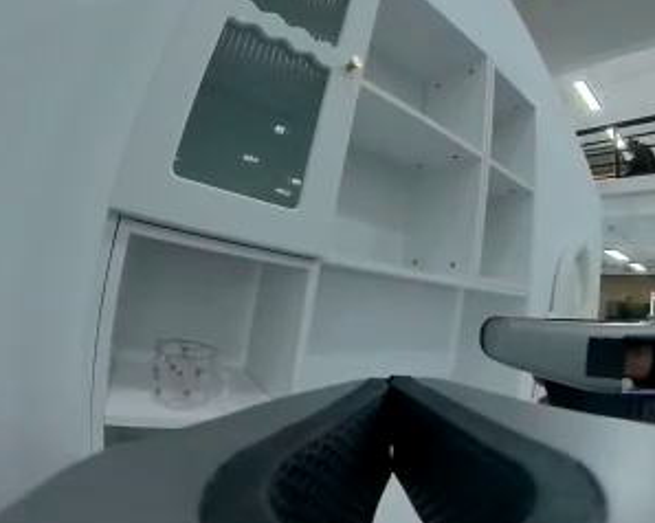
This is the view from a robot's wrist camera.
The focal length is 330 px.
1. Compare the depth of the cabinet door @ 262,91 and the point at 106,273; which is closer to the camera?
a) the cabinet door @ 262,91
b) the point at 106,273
b
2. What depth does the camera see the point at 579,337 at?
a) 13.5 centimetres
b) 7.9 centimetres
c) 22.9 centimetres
a
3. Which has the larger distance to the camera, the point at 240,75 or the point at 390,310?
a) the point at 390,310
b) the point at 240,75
a
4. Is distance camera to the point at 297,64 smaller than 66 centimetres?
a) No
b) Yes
b
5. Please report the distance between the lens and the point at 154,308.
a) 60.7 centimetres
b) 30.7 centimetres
a
